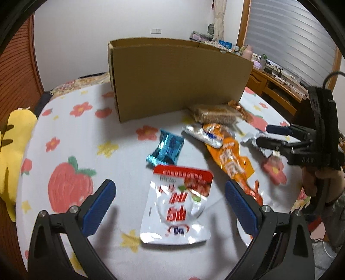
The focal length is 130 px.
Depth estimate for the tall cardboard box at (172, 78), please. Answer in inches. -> 7.4 in
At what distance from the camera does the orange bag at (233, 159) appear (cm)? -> 15.8 cm
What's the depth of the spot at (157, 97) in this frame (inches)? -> 8.1 in
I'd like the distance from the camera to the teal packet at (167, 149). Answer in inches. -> 6.4 in
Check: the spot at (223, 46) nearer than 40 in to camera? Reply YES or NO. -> NO
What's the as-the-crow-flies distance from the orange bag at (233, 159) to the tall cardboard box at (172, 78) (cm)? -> 14.9 cm
